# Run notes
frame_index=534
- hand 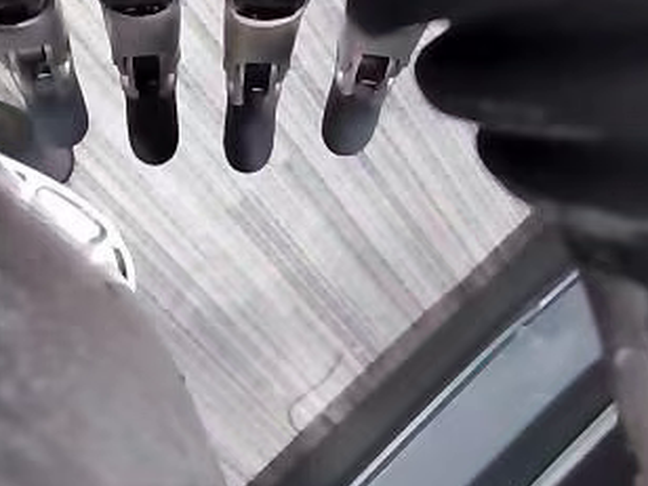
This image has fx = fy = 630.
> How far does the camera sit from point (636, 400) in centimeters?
9.2 cm.
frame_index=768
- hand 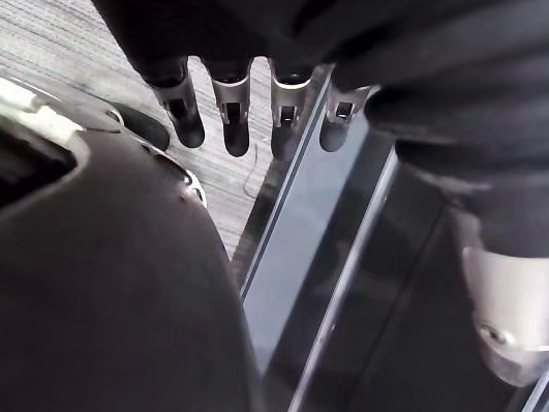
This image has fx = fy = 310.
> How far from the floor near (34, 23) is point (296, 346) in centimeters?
66.9 cm.
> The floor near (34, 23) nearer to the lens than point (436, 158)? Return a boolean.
False
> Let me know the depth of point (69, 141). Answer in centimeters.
14.5 cm.
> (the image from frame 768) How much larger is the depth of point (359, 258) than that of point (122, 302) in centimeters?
51.3 cm.
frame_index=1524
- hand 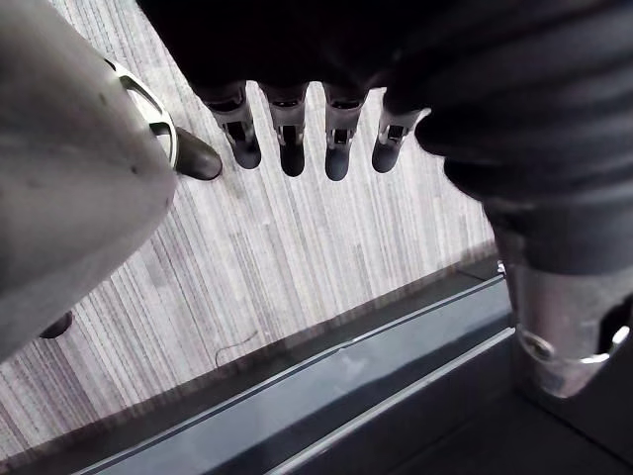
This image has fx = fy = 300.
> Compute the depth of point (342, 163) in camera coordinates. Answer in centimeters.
16.9 cm.
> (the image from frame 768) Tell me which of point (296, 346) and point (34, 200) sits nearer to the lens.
Point (34, 200).
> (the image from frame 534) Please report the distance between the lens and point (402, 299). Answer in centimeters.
73.7 cm.
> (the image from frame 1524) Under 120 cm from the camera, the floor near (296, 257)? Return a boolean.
True
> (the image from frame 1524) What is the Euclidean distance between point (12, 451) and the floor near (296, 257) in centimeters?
59.3 cm.
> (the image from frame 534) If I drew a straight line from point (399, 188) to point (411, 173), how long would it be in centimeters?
2.0 cm.
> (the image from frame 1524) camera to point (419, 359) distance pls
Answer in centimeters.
64.4 cm.
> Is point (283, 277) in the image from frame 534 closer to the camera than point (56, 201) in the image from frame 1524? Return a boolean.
False
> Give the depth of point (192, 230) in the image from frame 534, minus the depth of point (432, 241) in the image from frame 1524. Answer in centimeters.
-13.9 cm.
